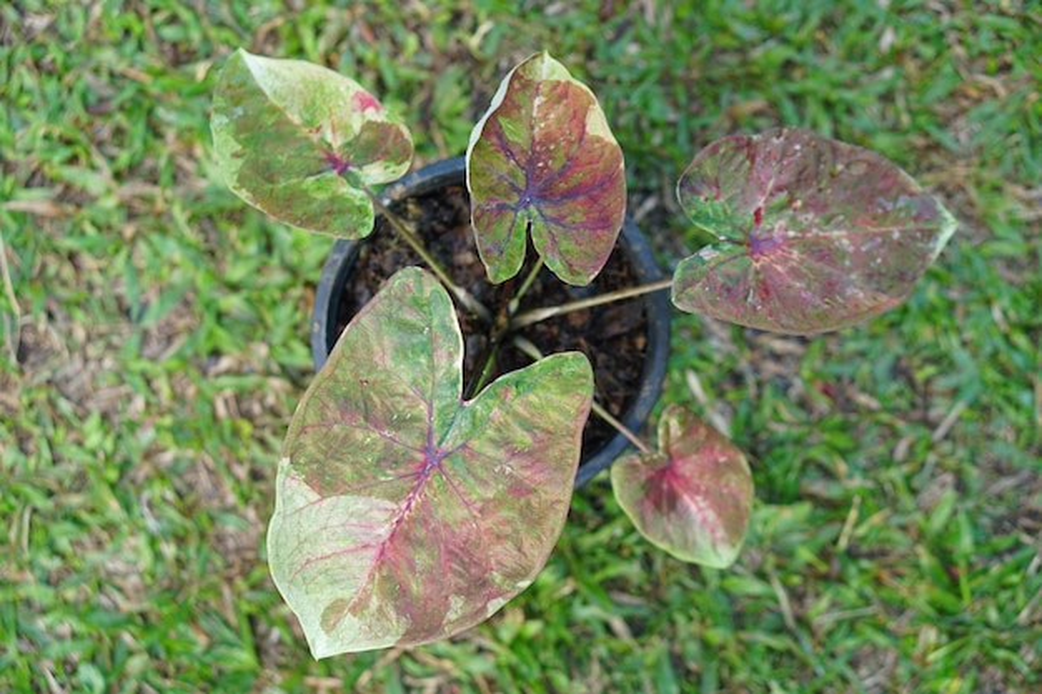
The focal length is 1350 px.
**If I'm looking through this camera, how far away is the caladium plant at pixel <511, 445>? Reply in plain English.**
It's about 49.7cm away.

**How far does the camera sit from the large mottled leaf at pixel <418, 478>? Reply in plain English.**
50.0cm from the camera.

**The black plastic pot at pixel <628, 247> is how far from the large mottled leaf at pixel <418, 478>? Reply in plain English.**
That's roughly 18.7cm.

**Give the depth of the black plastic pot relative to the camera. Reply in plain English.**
Approximately 63.5cm.

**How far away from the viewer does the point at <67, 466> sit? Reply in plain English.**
It's about 76.8cm away.

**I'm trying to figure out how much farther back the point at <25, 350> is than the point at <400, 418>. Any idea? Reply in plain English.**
About 27.5cm further away.

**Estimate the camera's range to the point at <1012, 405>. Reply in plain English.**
Somewhere near 76.5cm.

